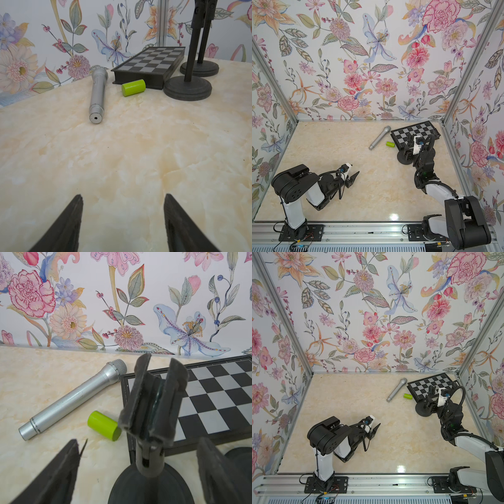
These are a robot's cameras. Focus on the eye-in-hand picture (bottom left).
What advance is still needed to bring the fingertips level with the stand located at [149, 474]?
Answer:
Approximately 0.8 inches.
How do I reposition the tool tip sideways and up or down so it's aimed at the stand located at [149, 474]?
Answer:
Translate 0.3 inches to the right and 2.1 inches down.
